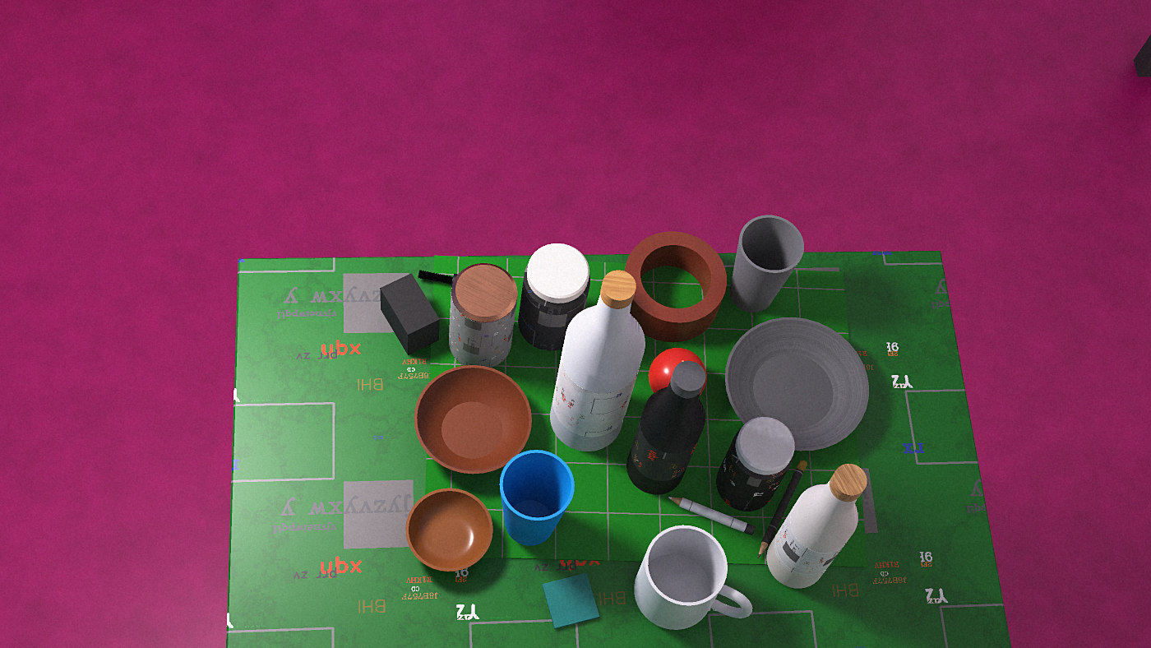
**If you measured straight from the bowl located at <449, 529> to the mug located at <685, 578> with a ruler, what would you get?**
0.24 m.

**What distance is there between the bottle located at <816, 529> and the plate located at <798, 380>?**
0.27 m.

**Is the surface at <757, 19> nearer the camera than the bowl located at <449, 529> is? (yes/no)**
No.

